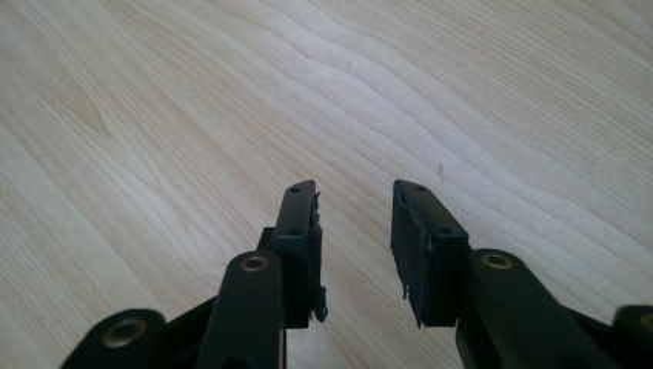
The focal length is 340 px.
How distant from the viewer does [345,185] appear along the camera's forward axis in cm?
16.8

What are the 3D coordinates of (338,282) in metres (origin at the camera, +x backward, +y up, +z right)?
(-0.157, -0.046, 0.006)

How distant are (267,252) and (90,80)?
0.195m

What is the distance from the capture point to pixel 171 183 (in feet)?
0.581

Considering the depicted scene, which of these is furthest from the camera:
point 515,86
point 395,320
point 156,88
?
point 156,88

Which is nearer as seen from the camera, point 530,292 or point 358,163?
point 530,292

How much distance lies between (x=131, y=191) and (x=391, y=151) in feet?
0.457

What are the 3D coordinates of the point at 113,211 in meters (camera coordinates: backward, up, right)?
(-0.177, -0.015, -0.113)

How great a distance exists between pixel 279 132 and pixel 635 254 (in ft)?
0.572

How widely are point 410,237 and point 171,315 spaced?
133 millimetres

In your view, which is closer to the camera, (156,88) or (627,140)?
(627,140)

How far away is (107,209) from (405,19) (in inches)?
7.63

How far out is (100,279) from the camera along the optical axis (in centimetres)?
16.9

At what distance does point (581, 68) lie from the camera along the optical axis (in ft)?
0.557

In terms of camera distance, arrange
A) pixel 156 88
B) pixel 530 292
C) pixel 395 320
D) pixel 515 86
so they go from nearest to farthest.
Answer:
pixel 530 292, pixel 395 320, pixel 515 86, pixel 156 88

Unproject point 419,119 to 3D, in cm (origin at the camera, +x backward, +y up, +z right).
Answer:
(-17.2, 3.4, 4.8)

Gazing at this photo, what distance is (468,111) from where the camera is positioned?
0.560ft

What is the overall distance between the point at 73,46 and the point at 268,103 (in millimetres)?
134

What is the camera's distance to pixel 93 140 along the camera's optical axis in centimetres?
18.8

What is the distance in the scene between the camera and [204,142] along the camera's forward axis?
0.594ft

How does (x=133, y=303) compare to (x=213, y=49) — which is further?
(x=213, y=49)

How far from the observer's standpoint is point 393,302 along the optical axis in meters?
0.152

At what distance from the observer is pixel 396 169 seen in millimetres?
167
